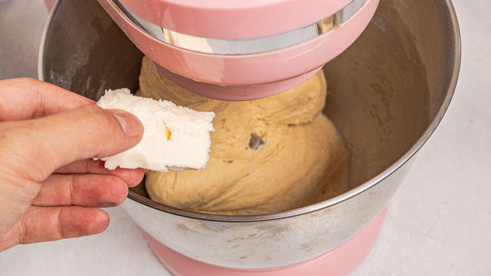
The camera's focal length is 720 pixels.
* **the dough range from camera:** 526 mm
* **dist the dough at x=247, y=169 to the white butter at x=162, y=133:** 155 mm
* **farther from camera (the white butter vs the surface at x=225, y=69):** the white butter
